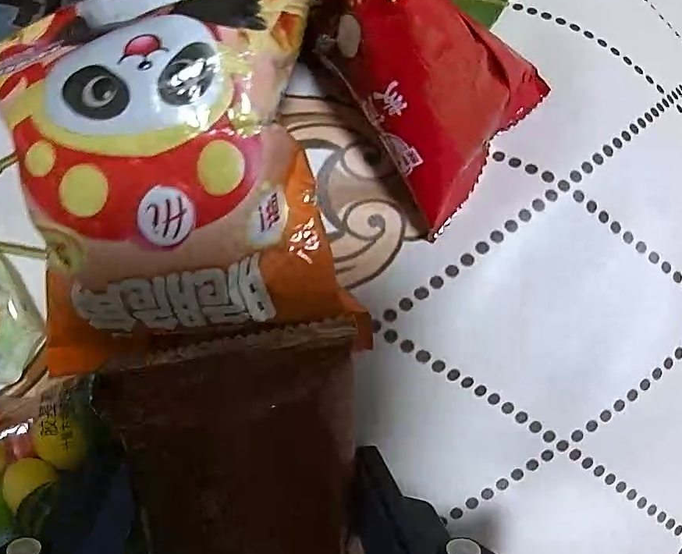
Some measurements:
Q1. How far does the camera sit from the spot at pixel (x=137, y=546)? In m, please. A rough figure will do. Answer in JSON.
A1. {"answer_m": 0.10}

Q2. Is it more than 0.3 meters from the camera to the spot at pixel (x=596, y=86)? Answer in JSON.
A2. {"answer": false}

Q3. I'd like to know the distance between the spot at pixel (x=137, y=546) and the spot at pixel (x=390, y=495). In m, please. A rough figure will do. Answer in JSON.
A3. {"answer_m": 0.06}

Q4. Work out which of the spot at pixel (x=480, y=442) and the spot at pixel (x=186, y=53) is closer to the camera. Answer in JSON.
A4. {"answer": "spot at pixel (x=186, y=53)"}

